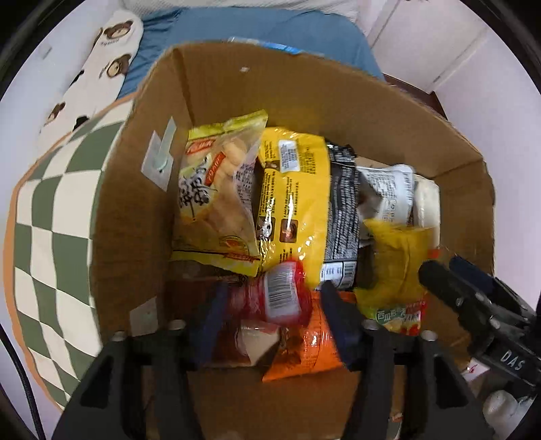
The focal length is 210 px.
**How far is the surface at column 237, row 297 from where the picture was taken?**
Estimated at 15.1 centimeters.

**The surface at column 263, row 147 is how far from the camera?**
16.4 centimeters.

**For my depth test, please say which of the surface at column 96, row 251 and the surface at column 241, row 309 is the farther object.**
My answer is the surface at column 241, row 309.

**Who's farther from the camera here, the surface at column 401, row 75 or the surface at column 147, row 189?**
I think the surface at column 401, row 75.

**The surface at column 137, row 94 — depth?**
Estimated at 7.6 centimeters.

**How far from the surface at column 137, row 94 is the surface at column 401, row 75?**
About 214.5 centimeters, straight-line.

